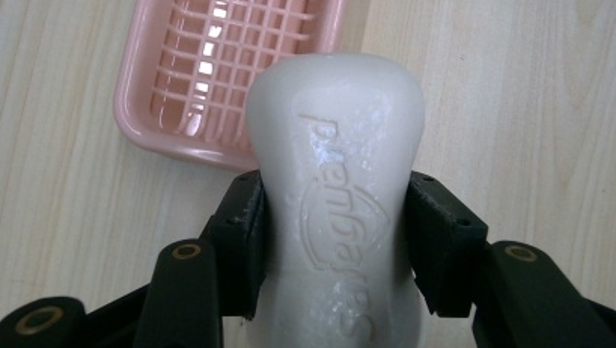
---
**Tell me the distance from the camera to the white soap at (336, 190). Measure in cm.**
roughly 7.2 cm

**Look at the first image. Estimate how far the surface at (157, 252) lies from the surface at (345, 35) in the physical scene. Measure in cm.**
roughly 14.5 cm

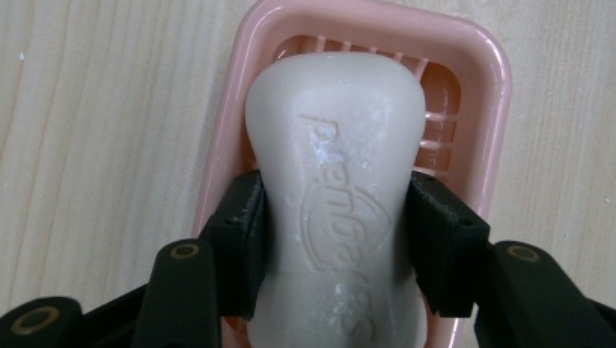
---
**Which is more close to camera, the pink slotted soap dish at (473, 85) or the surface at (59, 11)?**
the pink slotted soap dish at (473, 85)

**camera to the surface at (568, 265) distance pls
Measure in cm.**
roughly 13.0 cm

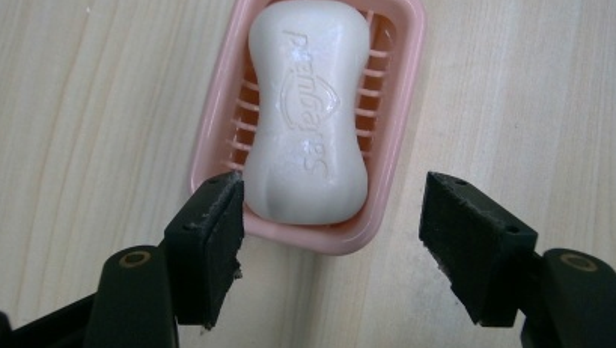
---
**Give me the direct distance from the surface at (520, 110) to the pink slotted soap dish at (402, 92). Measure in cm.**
roughly 7.3 cm

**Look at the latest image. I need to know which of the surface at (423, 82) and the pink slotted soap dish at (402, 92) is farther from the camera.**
the surface at (423, 82)

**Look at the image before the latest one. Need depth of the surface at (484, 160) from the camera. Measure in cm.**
roughly 10.3 cm

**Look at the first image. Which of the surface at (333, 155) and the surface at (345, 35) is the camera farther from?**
the surface at (345, 35)

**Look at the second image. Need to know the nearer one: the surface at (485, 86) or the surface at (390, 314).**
the surface at (390, 314)

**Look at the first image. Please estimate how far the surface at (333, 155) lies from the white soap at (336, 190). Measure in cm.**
roughly 0.8 cm

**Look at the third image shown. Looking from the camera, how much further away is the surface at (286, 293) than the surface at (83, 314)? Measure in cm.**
roughly 10.4 cm

